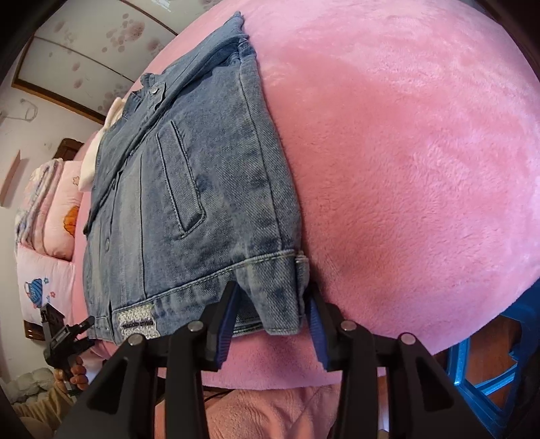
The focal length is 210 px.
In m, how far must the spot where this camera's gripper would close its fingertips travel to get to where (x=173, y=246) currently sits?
0.079

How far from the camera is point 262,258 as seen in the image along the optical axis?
0.108 meters

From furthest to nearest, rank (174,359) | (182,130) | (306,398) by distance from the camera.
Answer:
1. (306,398)
2. (182,130)
3. (174,359)

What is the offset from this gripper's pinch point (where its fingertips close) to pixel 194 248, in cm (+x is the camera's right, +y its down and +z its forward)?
(-5.2, -2.6, 0.3)

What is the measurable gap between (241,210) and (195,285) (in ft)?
0.196

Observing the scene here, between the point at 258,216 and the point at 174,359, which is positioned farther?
the point at 258,216

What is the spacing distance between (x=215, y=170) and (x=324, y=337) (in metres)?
0.119

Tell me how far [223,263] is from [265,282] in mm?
32

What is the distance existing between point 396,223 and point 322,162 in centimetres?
5.5

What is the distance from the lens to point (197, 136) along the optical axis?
0.150 meters

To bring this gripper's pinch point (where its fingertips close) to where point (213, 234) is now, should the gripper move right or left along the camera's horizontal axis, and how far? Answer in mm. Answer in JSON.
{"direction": "left", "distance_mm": 37}

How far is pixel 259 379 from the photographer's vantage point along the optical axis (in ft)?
0.363

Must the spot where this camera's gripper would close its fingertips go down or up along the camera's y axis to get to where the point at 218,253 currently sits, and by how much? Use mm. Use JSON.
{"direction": "up", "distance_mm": 24}

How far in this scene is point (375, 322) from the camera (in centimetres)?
8.7

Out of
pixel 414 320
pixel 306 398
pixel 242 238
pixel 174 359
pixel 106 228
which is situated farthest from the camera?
pixel 106 228

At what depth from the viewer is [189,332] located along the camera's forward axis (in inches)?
2.80

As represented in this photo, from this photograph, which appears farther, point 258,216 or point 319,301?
point 258,216

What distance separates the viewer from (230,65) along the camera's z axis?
6.95 inches

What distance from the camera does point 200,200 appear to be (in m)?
0.135

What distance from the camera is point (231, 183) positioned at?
125 millimetres

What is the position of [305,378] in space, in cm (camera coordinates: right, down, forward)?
(2.1, 8.7, 9.9)

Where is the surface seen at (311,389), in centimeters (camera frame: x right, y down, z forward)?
(5.5, 20.8, 21.1)

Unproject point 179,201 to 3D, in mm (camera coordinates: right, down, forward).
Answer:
(-69, -23, 145)

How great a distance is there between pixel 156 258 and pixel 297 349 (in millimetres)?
129

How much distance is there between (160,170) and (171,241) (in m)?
0.074

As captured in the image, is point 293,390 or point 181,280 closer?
point 181,280

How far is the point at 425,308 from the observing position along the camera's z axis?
0.075 m
